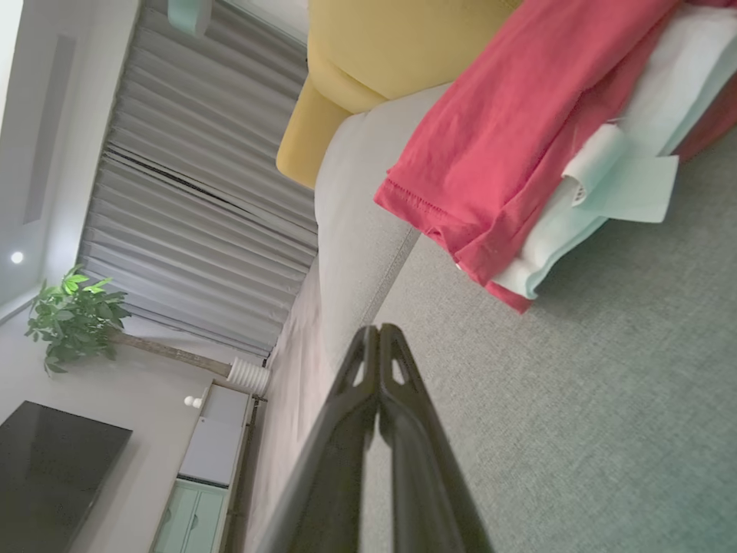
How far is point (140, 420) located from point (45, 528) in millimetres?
999

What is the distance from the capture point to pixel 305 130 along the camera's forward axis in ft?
8.85

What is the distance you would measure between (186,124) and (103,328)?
6.290 feet

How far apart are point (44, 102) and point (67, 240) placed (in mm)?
1246

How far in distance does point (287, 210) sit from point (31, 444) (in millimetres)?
2631

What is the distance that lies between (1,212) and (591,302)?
4.09 meters

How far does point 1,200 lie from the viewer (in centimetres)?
289.9

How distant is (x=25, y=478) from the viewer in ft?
6.68

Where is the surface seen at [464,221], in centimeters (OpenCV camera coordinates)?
(5.0, -2.8, 19.7)

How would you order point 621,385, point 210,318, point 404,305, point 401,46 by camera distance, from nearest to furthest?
point 621,385, point 404,305, point 401,46, point 210,318

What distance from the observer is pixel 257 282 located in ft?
13.04

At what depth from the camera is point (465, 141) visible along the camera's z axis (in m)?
0.21

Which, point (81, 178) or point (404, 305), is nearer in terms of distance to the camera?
point (404, 305)

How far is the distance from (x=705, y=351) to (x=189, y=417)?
3.51 m

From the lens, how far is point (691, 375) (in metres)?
0.12

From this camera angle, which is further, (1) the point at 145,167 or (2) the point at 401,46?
(1) the point at 145,167

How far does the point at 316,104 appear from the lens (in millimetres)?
2624

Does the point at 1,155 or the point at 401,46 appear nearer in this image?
the point at 401,46

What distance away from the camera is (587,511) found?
0.13 m

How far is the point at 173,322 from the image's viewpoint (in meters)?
4.02

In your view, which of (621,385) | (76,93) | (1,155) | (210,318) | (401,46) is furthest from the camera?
(210,318)

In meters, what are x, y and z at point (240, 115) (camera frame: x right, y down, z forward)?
(-1.128, -1.417, 3.456)

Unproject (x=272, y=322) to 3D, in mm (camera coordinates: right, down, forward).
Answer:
(-1057, 512, 4133)
